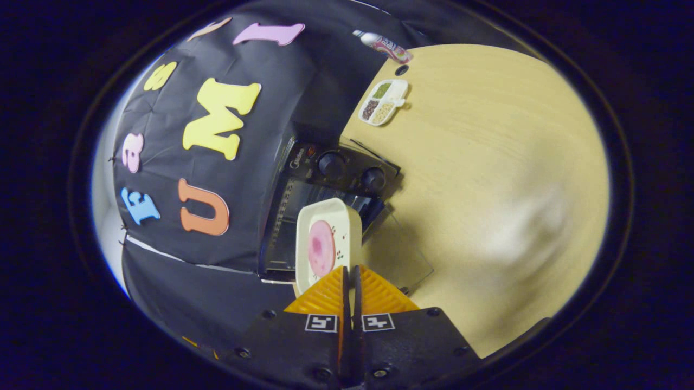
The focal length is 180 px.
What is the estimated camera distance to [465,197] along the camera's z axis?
194 millimetres

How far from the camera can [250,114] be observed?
0.494m

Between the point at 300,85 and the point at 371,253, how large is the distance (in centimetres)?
64.7

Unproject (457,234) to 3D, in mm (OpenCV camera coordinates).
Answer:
(145, 54, 193)

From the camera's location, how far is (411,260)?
24.7 cm

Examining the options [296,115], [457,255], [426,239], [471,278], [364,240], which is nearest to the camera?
[471,278]

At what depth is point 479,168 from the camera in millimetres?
180

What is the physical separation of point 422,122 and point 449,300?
13.30 inches

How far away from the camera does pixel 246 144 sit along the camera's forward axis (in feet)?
1.802

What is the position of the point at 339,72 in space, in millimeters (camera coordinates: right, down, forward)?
(-35, -538, 485)

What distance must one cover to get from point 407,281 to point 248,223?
76.6 centimetres

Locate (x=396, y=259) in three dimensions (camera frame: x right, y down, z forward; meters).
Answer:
(0.082, 0.119, 0.275)

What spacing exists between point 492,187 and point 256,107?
70.9cm

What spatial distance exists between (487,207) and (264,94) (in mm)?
712

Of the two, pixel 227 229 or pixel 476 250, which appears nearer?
pixel 476 250

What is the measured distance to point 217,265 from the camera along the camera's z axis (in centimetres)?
81.4

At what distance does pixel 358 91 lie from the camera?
0.558 m

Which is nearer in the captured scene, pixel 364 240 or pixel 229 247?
pixel 364 240

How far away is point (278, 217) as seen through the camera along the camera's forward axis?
260 mm

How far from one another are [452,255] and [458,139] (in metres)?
0.192

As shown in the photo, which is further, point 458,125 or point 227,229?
point 227,229

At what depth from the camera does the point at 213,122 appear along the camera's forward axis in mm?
442

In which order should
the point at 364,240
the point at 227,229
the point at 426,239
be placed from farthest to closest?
the point at 227,229, the point at 364,240, the point at 426,239
